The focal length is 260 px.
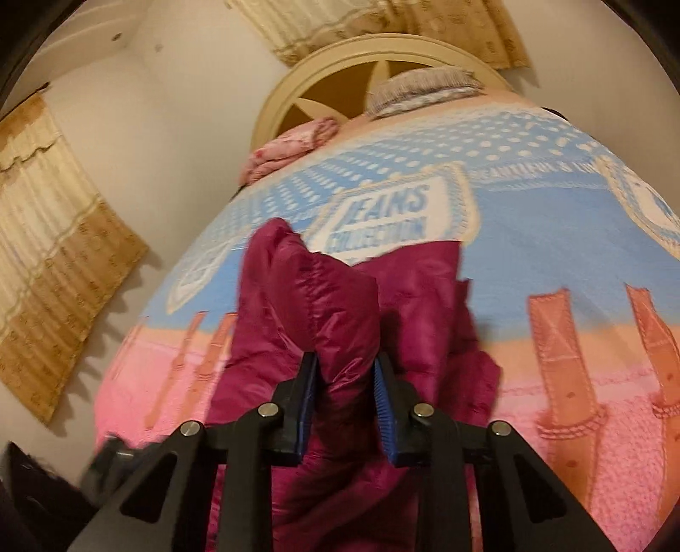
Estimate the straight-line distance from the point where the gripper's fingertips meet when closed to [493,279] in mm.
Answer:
184

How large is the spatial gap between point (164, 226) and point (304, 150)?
1231 millimetres

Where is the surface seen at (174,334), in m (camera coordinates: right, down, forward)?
(-0.349, 0.090, 0.461)

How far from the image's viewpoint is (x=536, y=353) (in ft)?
0.532

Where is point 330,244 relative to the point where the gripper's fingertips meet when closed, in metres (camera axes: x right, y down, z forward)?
(-0.021, -0.111, 0.286)

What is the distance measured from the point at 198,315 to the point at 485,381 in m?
0.499

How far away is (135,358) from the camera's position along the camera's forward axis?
1.637 ft

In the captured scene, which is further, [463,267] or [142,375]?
[142,375]

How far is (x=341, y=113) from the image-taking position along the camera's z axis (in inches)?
50.58

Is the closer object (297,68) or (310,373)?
(310,373)

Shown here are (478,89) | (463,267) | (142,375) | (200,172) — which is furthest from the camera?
(200,172)

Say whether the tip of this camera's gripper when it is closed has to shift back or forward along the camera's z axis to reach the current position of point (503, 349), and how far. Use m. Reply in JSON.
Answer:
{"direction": "forward", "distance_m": 0.051}

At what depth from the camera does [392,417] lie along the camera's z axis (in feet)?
0.232

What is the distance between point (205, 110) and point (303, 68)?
87.2 centimetres

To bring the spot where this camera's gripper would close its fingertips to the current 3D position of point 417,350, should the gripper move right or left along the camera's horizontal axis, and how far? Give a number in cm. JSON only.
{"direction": "right", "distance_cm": 3.2}

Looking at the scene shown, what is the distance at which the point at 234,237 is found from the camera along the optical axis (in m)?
0.695

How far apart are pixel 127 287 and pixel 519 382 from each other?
75.45 inches

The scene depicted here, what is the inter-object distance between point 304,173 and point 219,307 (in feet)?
1.943

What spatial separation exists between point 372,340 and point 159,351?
0.540 m

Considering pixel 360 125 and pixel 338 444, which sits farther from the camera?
pixel 360 125

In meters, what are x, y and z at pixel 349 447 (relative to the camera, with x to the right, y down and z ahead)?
(0.003, 0.069, 0.101)

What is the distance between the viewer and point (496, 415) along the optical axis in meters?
0.150

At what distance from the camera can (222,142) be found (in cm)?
162.3

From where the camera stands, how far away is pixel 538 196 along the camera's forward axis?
26.4 centimetres

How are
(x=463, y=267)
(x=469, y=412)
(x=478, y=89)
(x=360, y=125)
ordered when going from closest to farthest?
(x=469, y=412), (x=463, y=267), (x=478, y=89), (x=360, y=125)

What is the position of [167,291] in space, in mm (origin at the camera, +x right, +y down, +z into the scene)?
(-560, -1, 706)

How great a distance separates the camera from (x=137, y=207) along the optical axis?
134.6 cm
